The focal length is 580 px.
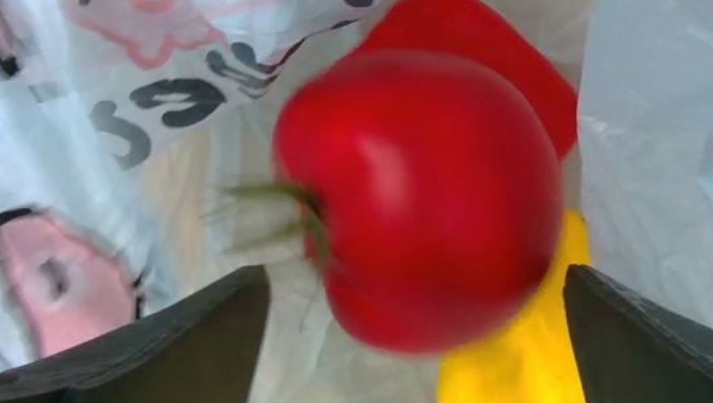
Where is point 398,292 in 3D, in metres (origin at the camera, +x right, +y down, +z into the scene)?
(0.011, 0.023, 0.145)

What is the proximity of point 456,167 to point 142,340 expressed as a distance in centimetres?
7.9

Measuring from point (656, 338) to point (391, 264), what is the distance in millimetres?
68

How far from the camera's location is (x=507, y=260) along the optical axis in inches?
5.68

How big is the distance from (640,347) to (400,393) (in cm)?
19.4

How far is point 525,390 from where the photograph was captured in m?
0.208

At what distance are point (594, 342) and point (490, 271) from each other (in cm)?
3.2

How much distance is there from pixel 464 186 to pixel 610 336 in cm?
4.9

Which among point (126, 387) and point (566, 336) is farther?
point (566, 336)

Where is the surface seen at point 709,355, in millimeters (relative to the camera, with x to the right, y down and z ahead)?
(52, 23, 81)

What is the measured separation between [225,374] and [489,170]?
7.7 centimetres

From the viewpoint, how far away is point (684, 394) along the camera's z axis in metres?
0.078

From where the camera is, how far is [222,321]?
118mm

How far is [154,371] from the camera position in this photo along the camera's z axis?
0.297 ft

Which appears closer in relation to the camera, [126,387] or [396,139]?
[126,387]

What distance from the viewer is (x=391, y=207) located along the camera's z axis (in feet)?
0.462

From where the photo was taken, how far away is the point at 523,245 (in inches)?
5.76

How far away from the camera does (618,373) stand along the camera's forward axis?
0.343ft

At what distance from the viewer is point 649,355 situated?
0.293ft

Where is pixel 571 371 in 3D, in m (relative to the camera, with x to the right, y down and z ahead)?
(0.077, 0.061, 0.201)

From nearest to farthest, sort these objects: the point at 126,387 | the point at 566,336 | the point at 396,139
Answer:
the point at 126,387, the point at 396,139, the point at 566,336

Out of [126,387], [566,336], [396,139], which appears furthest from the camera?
[566,336]
